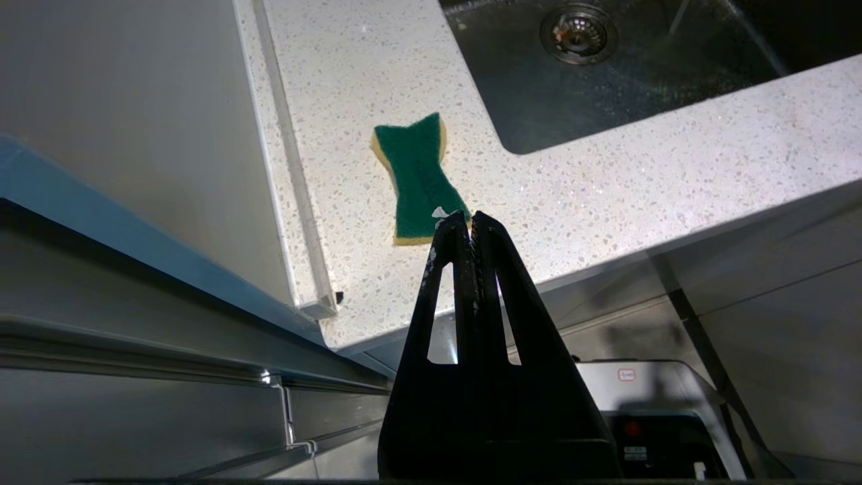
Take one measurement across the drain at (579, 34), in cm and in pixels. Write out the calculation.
True size ≈ 11.7 cm
Endpoints: (540, 34), (617, 34)
Size in pixels = 617 - 540 = 77 px
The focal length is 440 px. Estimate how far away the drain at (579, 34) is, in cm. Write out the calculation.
Depth = focal length * true size / size in pixels = 440 * 11.7 / 77 = 66.9 cm
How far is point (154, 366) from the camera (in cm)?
19.8
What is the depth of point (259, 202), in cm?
26.4
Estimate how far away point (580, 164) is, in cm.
33.3
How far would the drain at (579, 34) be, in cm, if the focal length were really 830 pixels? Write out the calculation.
Depth = focal length * true size / size in pixels = 830 * 11.7 / 77 = 126.1 cm
